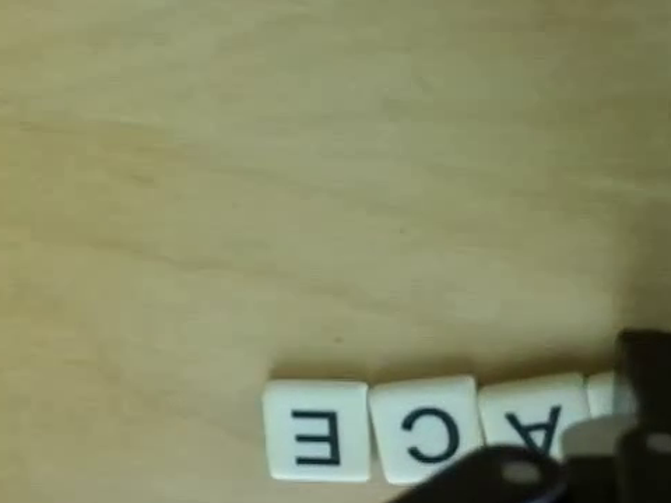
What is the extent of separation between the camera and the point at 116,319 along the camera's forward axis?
18.8cm

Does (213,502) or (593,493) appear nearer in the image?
(593,493)

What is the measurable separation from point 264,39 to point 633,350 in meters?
0.075

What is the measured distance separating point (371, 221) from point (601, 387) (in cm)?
4.9

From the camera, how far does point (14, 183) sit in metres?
0.181

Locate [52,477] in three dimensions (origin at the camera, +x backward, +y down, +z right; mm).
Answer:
(-203, 43, -53)

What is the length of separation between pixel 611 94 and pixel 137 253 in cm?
8.4

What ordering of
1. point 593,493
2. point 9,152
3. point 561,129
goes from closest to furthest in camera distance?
point 593,493, point 561,129, point 9,152

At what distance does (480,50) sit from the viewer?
6.20 inches

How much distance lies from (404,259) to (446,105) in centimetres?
2.8

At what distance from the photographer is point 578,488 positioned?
0.123 meters

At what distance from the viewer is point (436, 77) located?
16.0 centimetres

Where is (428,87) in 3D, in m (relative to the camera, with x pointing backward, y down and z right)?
(-0.161, -0.026, 0.015)

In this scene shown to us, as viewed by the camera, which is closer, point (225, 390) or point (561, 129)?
point (561, 129)

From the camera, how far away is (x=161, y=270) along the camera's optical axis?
18.2 centimetres

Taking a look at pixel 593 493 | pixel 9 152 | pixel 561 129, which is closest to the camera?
pixel 593 493

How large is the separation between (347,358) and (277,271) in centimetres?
2.0

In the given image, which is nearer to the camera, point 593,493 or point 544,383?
point 593,493

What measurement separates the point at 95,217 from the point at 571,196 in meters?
0.080

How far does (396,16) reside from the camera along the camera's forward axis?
0.518 ft

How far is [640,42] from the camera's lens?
152 mm

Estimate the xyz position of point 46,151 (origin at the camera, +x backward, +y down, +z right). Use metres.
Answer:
(-0.178, -0.016, -0.047)

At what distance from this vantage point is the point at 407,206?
169 mm
